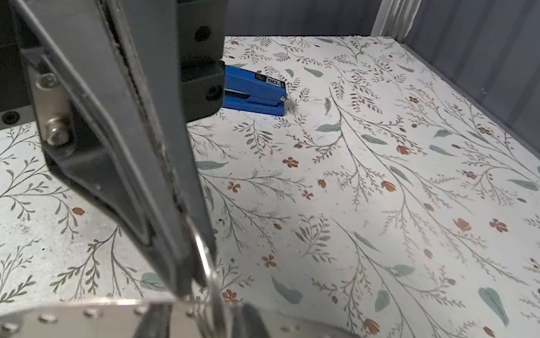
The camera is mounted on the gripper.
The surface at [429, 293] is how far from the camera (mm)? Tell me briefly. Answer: About 413 millimetres from the camera.
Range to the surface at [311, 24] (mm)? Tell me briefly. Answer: Looks like 789 millimetres.
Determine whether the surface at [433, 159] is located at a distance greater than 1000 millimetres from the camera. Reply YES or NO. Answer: NO
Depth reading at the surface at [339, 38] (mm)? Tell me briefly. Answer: Estimated at 764 millimetres.
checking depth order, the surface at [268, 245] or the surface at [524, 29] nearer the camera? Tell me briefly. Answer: Going with the surface at [268, 245].
